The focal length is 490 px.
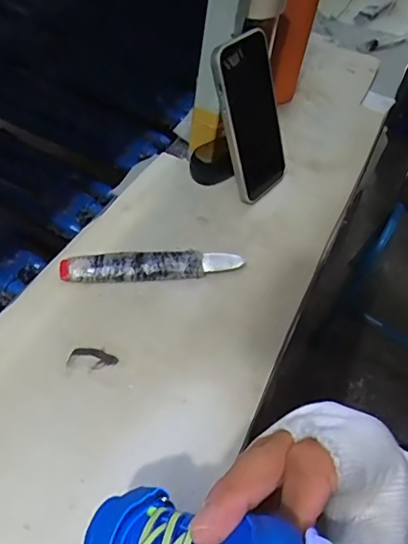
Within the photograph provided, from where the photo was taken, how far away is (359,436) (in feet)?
0.796

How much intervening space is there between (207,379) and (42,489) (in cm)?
13.9

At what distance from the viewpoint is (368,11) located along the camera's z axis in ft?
3.118

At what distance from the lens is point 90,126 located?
66.8 cm

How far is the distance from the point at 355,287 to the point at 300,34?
1255 mm

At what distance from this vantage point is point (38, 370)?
38.5 cm

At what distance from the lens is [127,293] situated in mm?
433

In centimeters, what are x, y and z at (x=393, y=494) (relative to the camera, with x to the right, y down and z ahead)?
(9.2, 10.8, 24.3)

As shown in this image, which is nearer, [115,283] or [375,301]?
[115,283]

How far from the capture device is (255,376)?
1.305 ft

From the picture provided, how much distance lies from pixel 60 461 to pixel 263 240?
27.6 cm

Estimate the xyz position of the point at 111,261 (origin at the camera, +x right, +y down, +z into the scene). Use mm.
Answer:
(-82, -9, 437)

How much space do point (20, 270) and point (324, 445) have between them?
389mm

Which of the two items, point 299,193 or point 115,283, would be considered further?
point 299,193

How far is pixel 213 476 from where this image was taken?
350 mm

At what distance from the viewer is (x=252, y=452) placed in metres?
0.237

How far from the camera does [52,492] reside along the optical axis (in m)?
0.329

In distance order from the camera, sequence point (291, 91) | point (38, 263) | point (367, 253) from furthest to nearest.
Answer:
point (367, 253), point (291, 91), point (38, 263)

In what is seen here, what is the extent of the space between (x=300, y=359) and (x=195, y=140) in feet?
3.037

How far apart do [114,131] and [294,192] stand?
274 millimetres

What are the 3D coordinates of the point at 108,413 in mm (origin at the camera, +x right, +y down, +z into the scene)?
(-70, 104, 365)

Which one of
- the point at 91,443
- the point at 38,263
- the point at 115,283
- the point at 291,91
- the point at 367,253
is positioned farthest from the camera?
the point at 367,253
